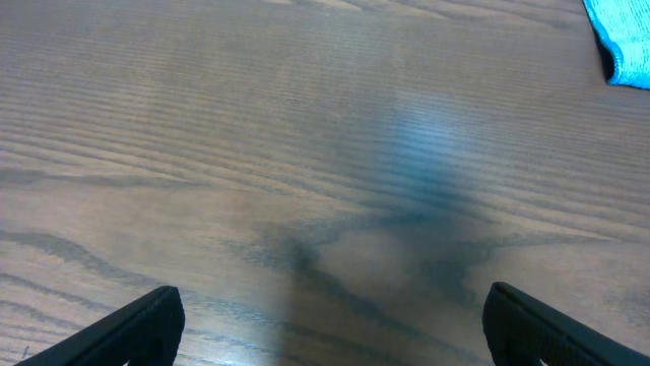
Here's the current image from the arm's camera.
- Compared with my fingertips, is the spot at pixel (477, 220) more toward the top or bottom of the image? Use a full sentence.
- The spot at pixel (477, 220) is nearer the top of the image than the fingertips.
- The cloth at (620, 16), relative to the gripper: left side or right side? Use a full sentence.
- The cloth at (620, 16) is positioned to the gripper's right.
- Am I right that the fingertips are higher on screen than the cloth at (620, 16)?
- No.
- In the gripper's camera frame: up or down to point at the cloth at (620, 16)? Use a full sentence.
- To aim directly at the cloth at (620, 16), the end effector must shift, in its own camera frame, up.
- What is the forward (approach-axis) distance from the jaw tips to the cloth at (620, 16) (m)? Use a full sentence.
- Ignoring sideways offset, the cloth at (620, 16) is ahead of the fingertips along the gripper's pointing direction by 0.229 m.
